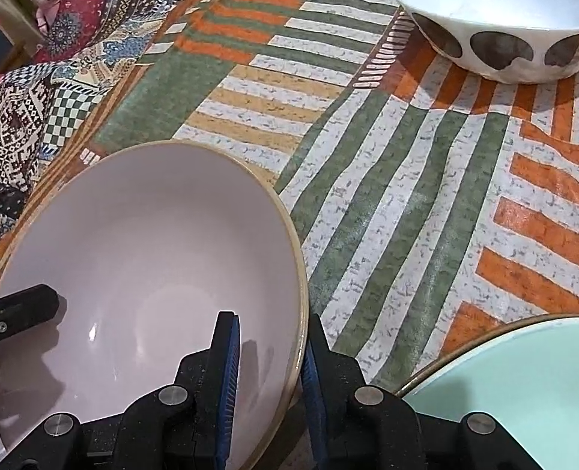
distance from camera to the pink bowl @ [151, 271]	17.1 centimetres.
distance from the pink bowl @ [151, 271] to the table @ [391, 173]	12.4 centimetres.
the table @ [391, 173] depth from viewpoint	16.9 centimetres.
